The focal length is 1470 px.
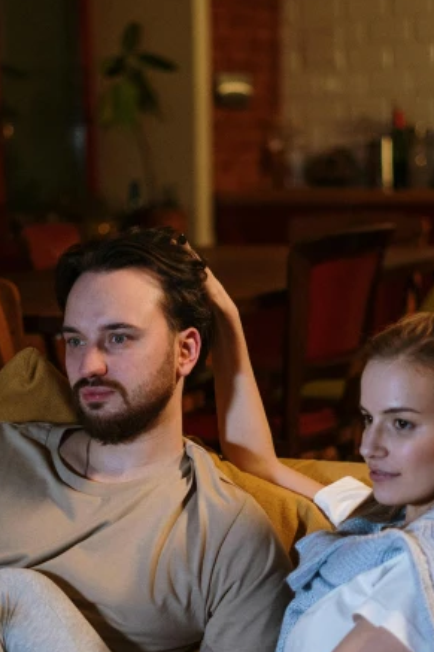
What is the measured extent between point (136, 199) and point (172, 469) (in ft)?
13.5

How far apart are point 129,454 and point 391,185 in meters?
4.47

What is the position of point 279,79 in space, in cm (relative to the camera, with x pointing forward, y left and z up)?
(691, -29, 115)

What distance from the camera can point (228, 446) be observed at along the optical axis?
7.40 feet

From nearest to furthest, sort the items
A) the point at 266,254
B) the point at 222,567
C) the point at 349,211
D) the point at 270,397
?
the point at 222,567 < the point at 270,397 < the point at 266,254 < the point at 349,211

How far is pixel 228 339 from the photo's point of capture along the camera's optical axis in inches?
88.4

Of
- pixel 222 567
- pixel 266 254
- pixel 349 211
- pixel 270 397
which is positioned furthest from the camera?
pixel 349 211

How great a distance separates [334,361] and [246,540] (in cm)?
197

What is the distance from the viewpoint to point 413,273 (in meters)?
4.63

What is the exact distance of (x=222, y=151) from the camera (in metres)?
6.46

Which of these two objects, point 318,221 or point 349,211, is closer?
point 318,221

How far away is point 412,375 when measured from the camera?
1.79 m

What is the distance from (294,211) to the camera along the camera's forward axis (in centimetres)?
628

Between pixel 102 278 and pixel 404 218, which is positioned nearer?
pixel 102 278

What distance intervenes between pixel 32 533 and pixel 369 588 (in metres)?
0.55

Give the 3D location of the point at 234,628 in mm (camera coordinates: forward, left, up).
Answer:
(1947, -24, -405)

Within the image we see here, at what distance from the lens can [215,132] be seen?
642cm

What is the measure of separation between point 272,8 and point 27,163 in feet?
5.08

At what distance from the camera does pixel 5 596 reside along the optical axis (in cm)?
191

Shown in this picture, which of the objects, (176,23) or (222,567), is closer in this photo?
(222,567)

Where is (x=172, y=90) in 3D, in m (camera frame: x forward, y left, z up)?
(6.30, 0.19, 1.00)

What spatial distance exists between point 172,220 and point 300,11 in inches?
84.7

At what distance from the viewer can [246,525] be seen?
2.00 m
